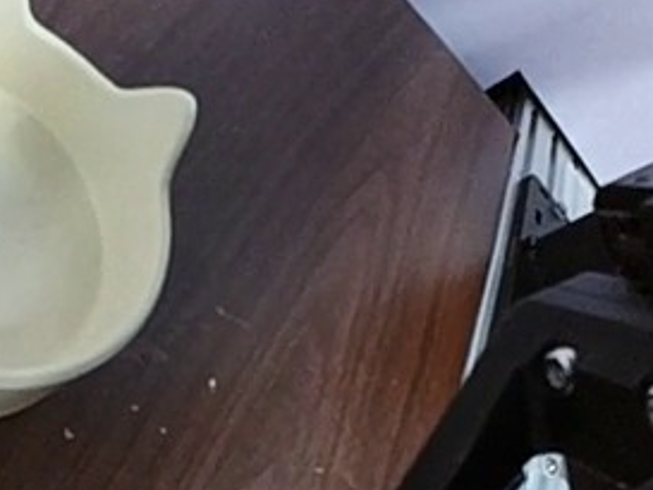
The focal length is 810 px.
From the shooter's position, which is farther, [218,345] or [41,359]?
[218,345]

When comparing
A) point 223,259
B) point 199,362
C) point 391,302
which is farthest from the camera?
point 391,302

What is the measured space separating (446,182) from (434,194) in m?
0.022

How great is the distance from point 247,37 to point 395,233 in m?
0.127

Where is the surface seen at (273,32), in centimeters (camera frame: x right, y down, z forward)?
(-2.8, -11.4, 42.3)

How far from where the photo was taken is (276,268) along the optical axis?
34.0 cm

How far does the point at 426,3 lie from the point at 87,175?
0.447 meters

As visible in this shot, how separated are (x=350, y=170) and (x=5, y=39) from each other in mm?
211

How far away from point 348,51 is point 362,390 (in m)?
0.219

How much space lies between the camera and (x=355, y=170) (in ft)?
1.376

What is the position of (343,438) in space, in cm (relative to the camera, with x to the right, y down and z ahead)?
(0.7, 7.9, 32.3)

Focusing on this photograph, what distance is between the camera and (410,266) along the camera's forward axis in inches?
16.38

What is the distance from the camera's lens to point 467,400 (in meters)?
0.118

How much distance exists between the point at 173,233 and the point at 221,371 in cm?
5.7

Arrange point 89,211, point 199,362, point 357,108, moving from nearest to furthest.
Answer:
point 89,211, point 199,362, point 357,108

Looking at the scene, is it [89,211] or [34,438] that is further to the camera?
[89,211]

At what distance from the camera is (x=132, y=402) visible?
258mm

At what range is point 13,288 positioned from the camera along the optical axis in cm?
23.2

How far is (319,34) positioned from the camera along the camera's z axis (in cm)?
45.6

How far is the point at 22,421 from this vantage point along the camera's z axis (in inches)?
8.86

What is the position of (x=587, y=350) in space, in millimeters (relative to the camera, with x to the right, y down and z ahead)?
(39, 15, 114)

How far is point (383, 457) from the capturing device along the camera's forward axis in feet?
1.101

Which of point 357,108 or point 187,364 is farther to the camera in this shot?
point 357,108
